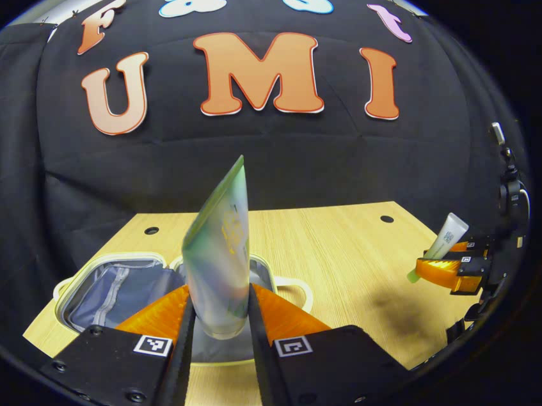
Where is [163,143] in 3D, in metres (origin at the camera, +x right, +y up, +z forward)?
(-0.321, 0.209, 0.530)

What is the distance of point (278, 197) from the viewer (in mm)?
749

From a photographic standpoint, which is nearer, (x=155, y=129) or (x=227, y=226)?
(x=227, y=226)

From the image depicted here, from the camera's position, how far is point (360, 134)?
2.096 feet

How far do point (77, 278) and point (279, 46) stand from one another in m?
0.86

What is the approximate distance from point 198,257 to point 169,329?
0.05 meters

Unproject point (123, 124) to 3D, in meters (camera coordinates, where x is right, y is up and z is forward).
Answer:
(-0.433, 0.277, 0.451)

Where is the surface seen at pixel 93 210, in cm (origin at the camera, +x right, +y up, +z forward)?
(-70.9, -4.6, 59.0)

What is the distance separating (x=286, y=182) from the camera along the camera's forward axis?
71.3 cm

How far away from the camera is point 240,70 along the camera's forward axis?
1.426 ft

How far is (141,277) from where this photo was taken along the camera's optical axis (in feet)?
1.18

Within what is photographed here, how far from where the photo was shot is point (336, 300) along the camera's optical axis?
384 mm

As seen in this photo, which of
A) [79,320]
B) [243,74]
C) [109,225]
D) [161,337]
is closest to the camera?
[161,337]

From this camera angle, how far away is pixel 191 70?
411 millimetres

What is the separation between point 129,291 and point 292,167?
0.62 metres

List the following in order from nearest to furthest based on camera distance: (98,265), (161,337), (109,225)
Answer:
(161,337) < (98,265) < (109,225)

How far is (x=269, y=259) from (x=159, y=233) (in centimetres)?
38.3

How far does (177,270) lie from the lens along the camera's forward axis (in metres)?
0.39

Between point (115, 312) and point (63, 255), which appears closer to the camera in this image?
point (115, 312)

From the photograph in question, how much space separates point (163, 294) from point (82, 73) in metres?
0.77

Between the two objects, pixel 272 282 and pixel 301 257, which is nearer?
pixel 272 282

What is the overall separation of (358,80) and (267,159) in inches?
17.77

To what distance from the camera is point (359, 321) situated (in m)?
0.32
